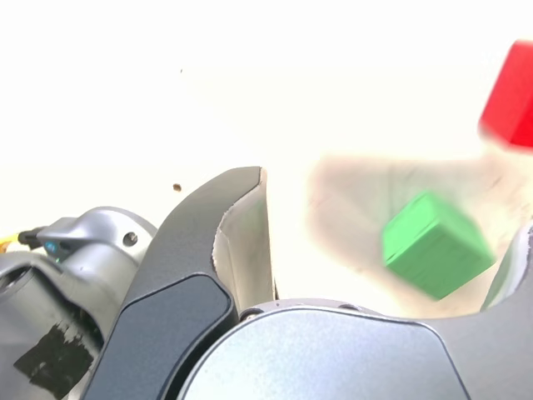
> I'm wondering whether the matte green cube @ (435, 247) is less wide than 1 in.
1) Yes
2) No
2
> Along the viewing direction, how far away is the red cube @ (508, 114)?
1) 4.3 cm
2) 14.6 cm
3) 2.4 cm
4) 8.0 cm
2
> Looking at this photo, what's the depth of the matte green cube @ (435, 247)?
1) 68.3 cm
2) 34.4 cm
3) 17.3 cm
3
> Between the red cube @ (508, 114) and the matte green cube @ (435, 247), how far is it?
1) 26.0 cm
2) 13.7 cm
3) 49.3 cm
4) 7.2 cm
4
